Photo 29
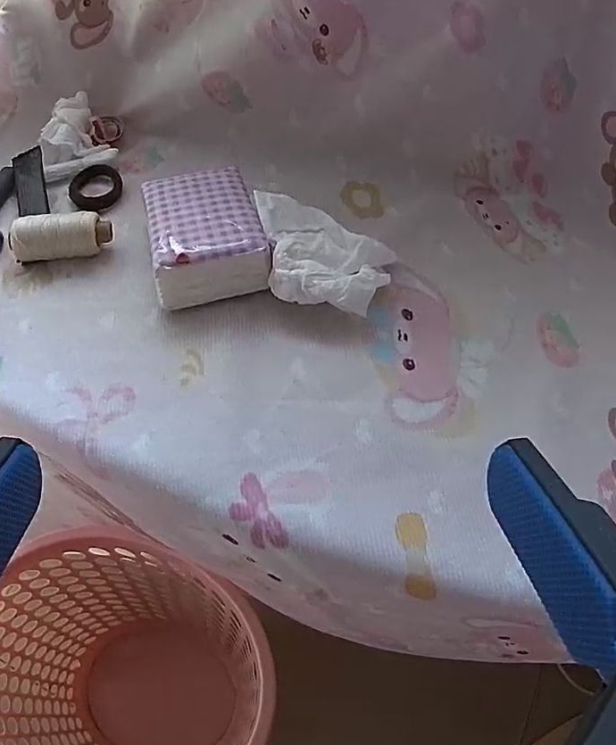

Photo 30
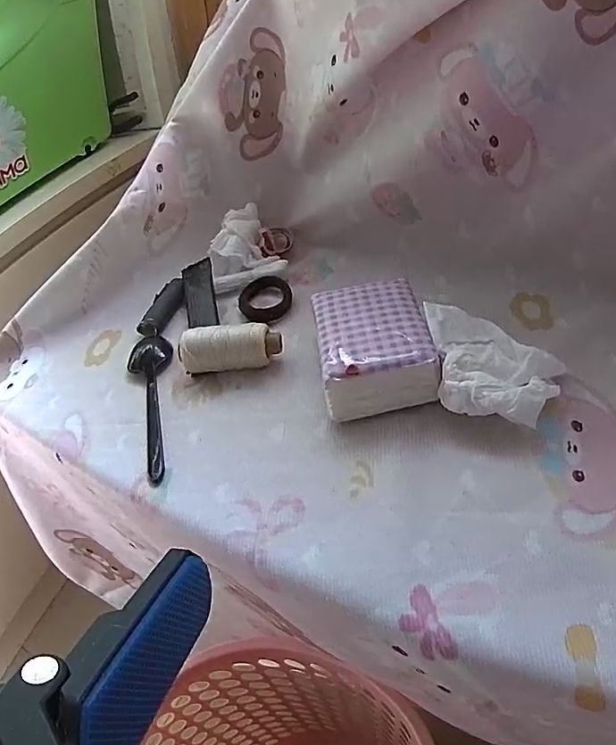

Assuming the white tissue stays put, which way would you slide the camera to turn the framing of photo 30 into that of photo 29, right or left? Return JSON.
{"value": "right"}

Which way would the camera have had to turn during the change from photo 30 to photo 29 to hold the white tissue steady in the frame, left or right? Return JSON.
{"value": "left"}

